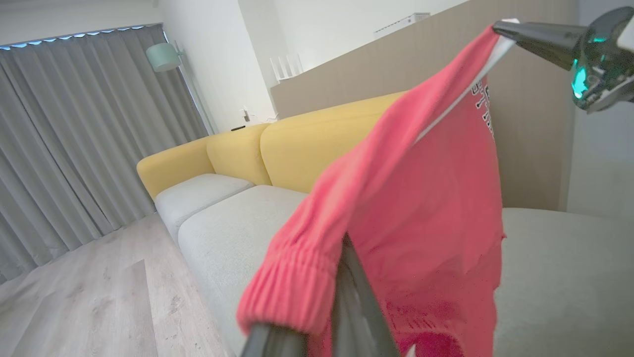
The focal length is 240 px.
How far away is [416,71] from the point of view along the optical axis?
893 mm

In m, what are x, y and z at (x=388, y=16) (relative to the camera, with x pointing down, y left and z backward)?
(-0.809, -0.332, -1.109)

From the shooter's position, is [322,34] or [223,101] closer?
[322,34]

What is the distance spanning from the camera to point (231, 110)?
2288mm

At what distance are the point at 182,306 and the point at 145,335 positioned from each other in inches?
7.13

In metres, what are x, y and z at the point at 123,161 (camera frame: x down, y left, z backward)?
(-0.320, 2.197, -2.680)

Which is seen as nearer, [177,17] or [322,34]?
[322,34]

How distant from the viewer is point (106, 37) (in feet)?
8.10

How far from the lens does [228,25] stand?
1697 mm

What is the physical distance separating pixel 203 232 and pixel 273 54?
4.241 ft

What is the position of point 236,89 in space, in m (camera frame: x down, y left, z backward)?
(-0.842, 0.680, -2.023)

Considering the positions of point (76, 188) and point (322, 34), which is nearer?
point (322, 34)

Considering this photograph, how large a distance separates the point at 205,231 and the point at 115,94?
8.640 ft

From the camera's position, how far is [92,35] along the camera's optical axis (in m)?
2.40

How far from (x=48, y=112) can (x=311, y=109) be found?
109.68 inches

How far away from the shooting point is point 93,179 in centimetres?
253.2

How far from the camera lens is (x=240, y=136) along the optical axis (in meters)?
1.67

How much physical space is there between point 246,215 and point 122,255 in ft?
5.45

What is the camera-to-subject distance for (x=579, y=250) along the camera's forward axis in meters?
0.42

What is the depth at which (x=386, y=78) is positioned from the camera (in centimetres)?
99.5

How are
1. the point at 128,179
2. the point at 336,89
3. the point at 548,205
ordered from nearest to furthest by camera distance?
the point at 548,205, the point at 336,89, the point at 128,179

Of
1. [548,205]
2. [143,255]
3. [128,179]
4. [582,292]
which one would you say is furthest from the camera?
[128,179]

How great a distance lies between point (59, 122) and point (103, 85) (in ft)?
1.88
